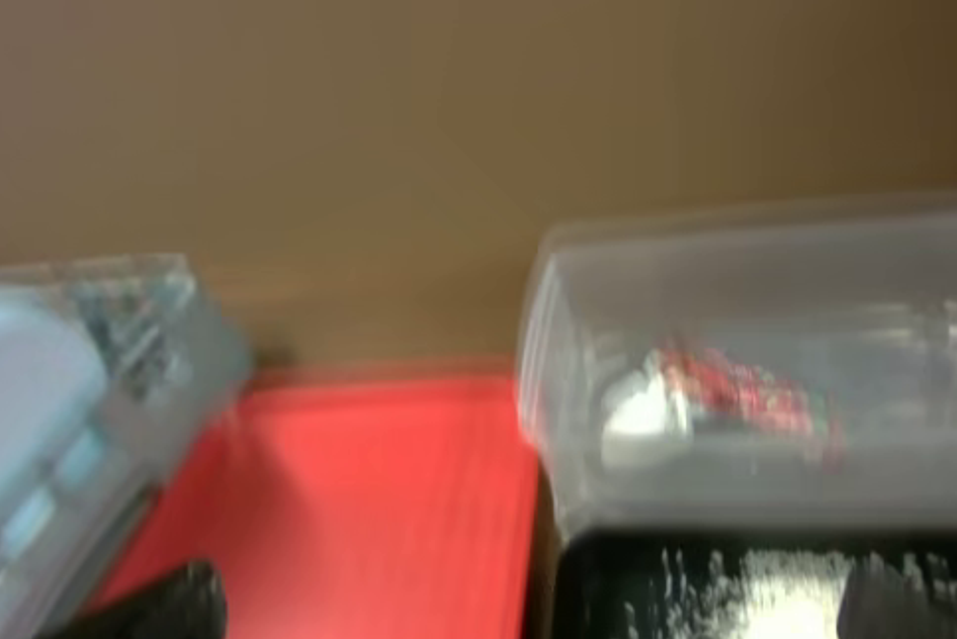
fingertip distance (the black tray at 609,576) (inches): 12.3
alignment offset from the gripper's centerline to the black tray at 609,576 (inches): right: 1.8, then down: 8.3
